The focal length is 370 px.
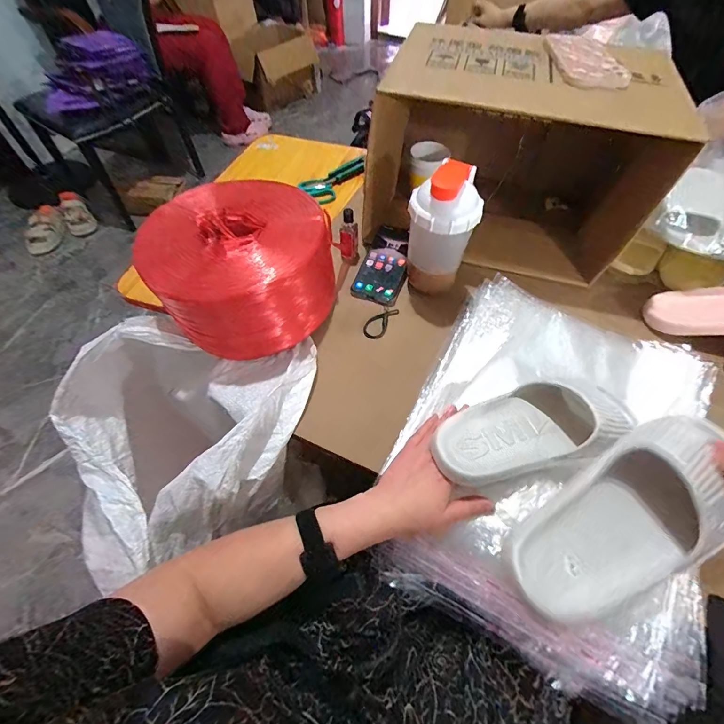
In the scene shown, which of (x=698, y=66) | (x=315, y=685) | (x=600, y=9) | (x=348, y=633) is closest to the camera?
(x=315, y=685)

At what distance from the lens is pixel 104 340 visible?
0.488 metres

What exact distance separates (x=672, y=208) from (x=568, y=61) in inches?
10.45

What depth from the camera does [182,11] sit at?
1915mm

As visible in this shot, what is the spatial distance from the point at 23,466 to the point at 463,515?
1418 millimetres

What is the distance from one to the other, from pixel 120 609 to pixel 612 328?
677 millimetres

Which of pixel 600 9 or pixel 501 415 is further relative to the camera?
pixel 600 9

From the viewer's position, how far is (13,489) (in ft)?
3.775

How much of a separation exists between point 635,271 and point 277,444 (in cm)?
67.9

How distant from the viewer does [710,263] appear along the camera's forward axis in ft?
2.086

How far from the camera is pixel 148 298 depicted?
674 millimetres

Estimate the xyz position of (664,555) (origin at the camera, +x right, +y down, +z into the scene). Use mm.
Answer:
(266, 170, 322)

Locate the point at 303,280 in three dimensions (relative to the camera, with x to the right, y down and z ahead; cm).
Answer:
(-7.9, -11.0, 49.7)

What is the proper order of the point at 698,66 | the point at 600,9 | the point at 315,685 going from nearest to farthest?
the point at 315,685 < the point at 698,66 < the point at 600,9

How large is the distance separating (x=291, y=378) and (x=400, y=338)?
0.187 m

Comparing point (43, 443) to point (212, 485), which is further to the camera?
point (43, 443)

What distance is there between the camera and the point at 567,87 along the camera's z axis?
511 millimetres

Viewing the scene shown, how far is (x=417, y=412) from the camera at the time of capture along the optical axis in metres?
0.488

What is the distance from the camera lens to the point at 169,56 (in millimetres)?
1642

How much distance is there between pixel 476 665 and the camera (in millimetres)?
430

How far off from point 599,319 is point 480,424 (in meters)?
0.296

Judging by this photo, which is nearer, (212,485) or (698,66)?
(212,485)

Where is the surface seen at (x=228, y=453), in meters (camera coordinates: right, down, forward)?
(-0.165, 0.113, 0.453)
